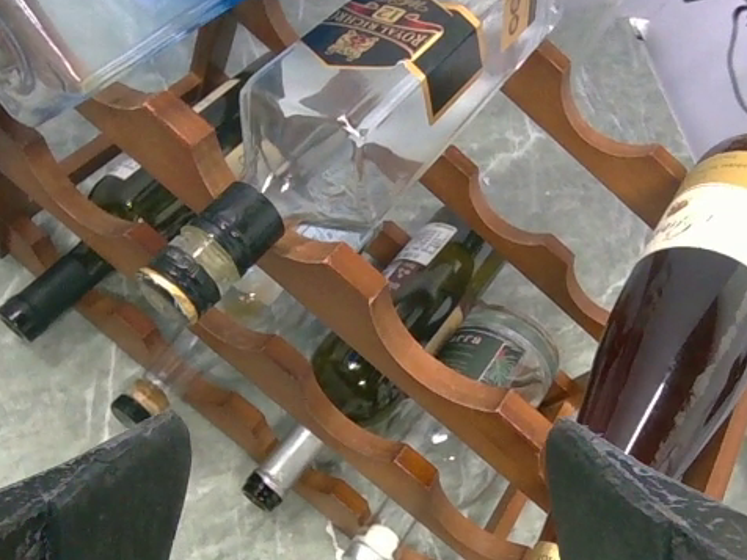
Which direction, left or right, do you sweep the black cap at (259, 493) to get it closer to the gripper, as the camera sees it? Answer: Right
Does hugging the right side of the frame give less or more clearance from the black cap at (259, 493) than hugging the left side? Answer: More
